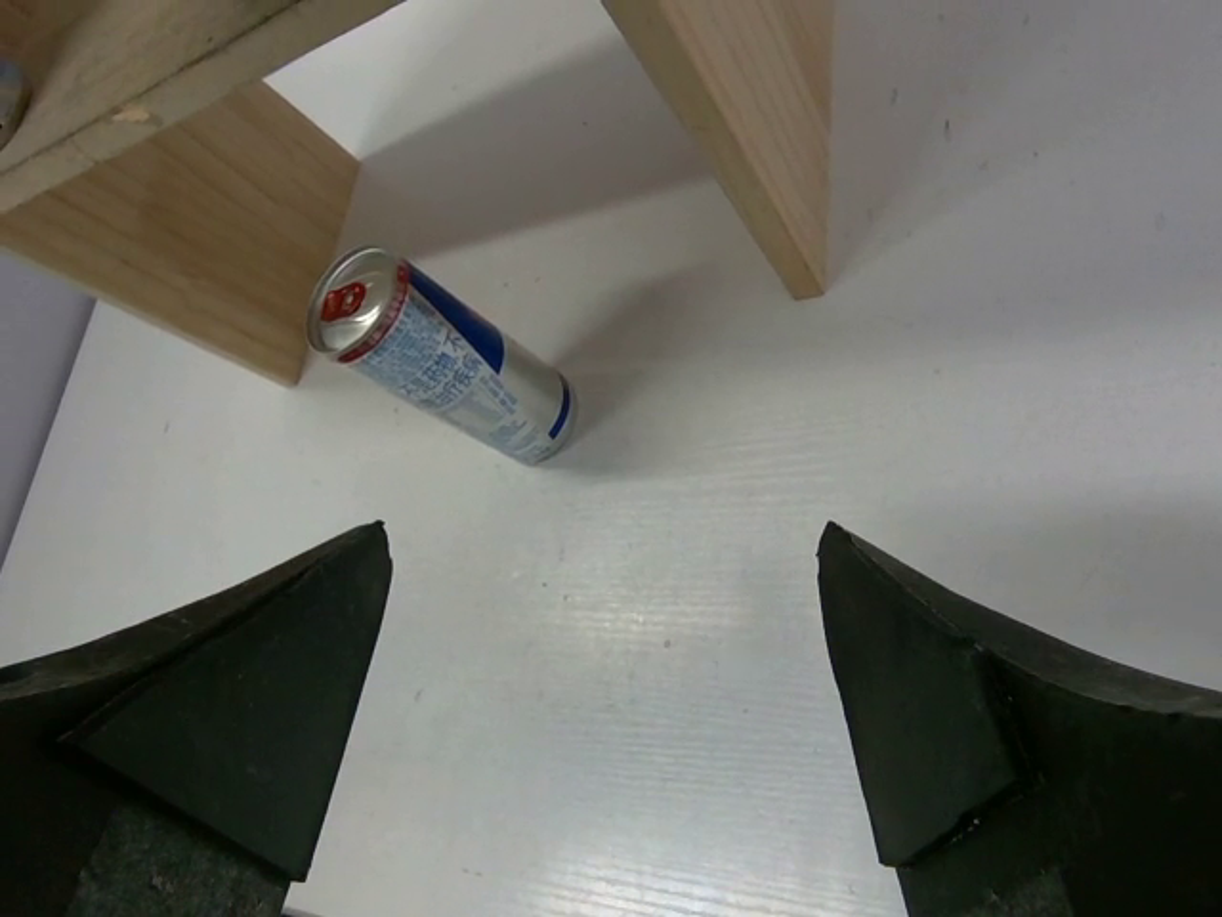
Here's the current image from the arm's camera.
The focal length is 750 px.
Q: What size is the can along its longest edge?
(A) 5.3 inches
(B) 10.2 inches
(C) 19.7 inches
A: (A) 5.3 inches
Q: How far should the jaws open to grab the can?
(A) 1.1 inches
(B) 1.9 inches
(C) 3.5 inches
A: (B) 1.9 inches
Q: What's the camera depth reading for the can?
(A) 12.6 inches
(B) 24.7 inches
(C) 48.7 inches
A: (A) 12.6 inches
